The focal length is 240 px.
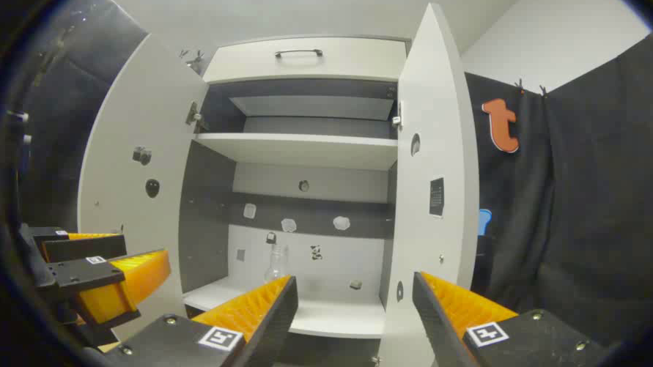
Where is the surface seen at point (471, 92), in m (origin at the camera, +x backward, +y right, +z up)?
(-0.779, 0.600, 0.438)

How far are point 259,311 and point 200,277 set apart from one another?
0.597 metres

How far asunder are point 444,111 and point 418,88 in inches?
4.73

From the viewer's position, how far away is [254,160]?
0.716 metres

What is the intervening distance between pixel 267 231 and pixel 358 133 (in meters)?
0.465

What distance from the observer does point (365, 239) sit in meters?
0.707

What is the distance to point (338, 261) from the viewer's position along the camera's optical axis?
0.704 m

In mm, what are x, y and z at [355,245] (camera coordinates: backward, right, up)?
(-707, 89, -222)

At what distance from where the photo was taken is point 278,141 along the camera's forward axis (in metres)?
0.480

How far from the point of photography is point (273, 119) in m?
0.758

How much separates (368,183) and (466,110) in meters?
0.557

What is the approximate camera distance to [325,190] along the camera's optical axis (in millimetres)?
738

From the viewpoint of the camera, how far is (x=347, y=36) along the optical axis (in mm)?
481

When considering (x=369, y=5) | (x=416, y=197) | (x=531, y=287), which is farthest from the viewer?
(x=369, y=5)

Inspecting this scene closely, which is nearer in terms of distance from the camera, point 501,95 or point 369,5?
point 501,95

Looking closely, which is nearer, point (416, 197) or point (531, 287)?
point (416, 197)

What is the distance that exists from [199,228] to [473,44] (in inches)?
89.75

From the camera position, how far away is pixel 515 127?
715 mm

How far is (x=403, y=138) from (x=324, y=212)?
0.414 m

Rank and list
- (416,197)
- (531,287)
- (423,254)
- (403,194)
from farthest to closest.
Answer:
(531,287) → (403,194) → (416,197) → (423,254)

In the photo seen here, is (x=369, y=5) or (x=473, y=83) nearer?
(x=473, y=83)

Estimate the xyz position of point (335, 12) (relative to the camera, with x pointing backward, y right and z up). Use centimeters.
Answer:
(-129.4, 1.9, 142.0)

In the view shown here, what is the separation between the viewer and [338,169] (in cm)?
74.2
